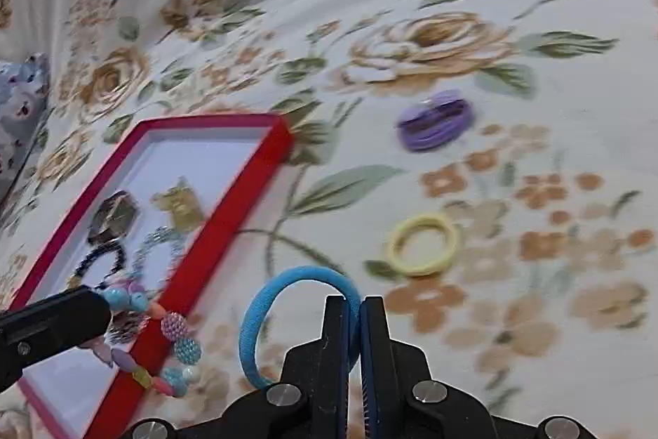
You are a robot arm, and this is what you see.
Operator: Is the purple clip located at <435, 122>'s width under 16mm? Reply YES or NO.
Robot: NO
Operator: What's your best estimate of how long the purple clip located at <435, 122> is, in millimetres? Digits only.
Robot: 51
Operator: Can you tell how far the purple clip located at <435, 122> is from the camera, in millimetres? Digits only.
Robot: 265
